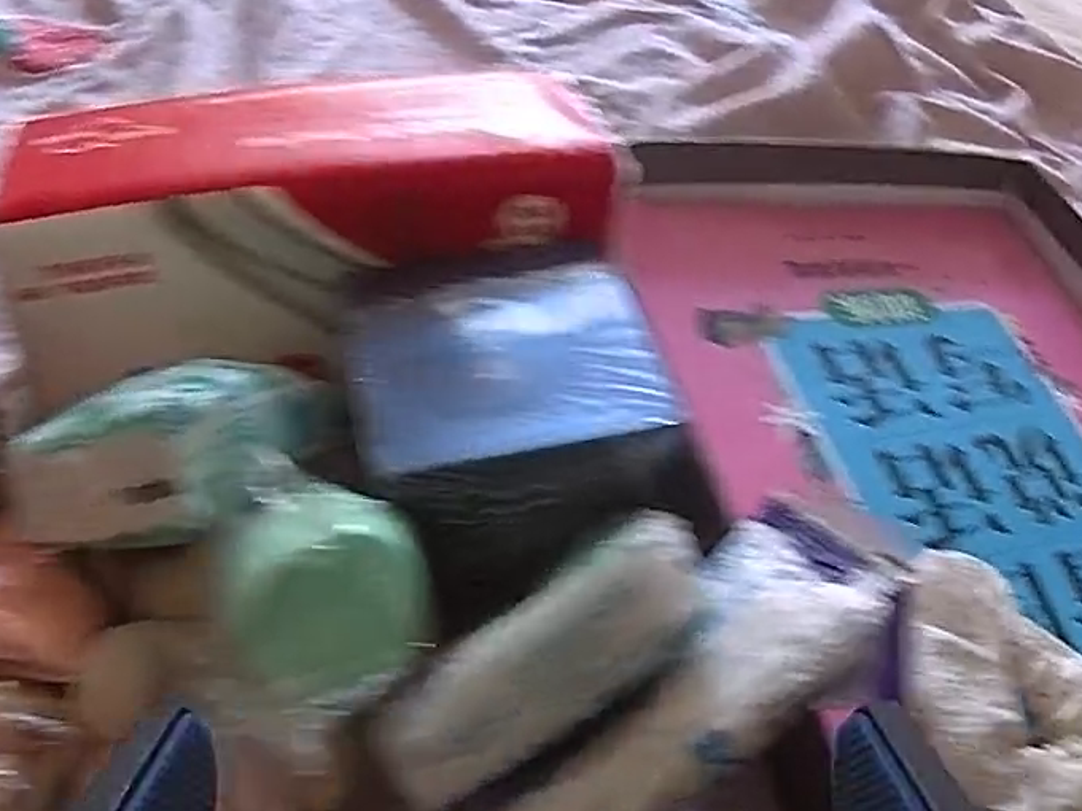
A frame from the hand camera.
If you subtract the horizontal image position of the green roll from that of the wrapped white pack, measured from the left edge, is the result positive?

Yes

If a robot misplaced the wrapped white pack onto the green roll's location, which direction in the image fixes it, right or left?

Right

